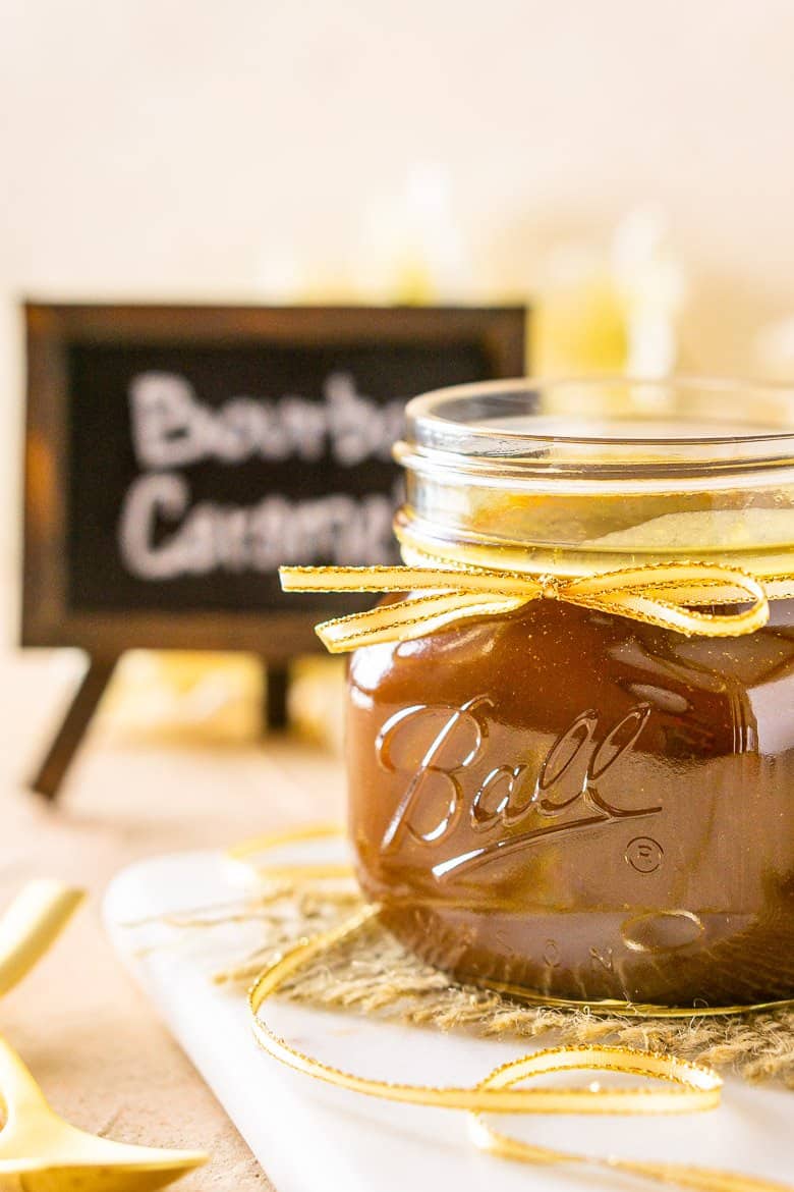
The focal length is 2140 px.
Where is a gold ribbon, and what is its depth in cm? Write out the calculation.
Location: (521, 588)
Edge pixels: (286, 588), (764, 595)
Span in pixels = sqrt((764 - 286)^2 + (595 - 588)^2) = 478 px
Actual span: about 8.5 cm
Distance from the camera = focal length * actual span / span in pixels = 2140 * 8.5 / 478 = 38.1 cm
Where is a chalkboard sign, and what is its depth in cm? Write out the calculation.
Location: (222, 461)
Edge pixels: (25, 560), (521, 310)
Span in pixels = sqrt((521 - 25)^2 + (560 - 310)^2) = 555 px
Actual span: about 13.7 cm
Distance from the camera = focal length * actual span / span in pixels = 2140 * 13.7 / 555 = 52.8 cm
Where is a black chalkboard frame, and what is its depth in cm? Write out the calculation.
Location: (193, 330)
Edge pixels: (25, 574), (521, 309)
Span in pixels = sqrt((521 - 25)^2 + (574 - 309)^2) = 562 px
Actual span: about 13.7 cm
Distance from the camera = focal length * actual span / span in pixels = 2140 * 13.7 / 562 = 52.2 cm
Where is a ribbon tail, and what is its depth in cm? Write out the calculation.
Location: (409, 618)
Edge pixels: (319, 638), (528, 597)
Span in pixels = sqrt((528 - 319)^2 + (638 - 597)^2) = 213 px
Actual span: about 3.9 cm
Distance from the camera = focal length * actual span / span in pixels = 2140 * 3.9 / 213 = 39.2 cm
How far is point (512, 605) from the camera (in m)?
0.380
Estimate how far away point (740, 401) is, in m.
0.450
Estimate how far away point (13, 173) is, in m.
0.684
